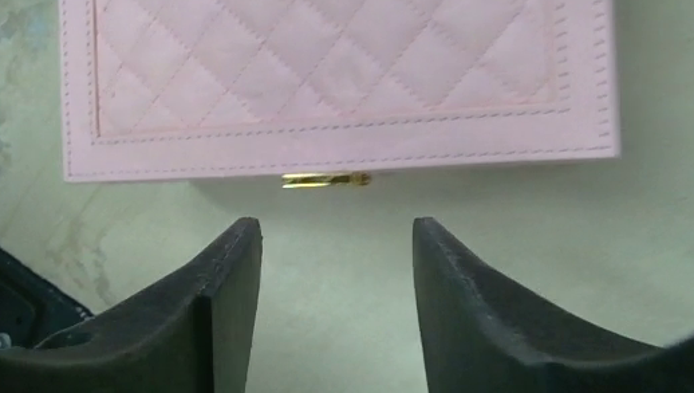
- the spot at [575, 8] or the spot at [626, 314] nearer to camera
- the spot at [575, 8]
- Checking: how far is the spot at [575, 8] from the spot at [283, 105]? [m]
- 0.111 m
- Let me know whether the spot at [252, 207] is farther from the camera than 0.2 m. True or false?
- true
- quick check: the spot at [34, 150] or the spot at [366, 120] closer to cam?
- the spot at [366, 120]
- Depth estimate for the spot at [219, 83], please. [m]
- 0.235 m
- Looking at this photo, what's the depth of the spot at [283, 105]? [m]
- 0.227 m
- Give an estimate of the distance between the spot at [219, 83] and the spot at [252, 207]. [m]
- 0.125 m
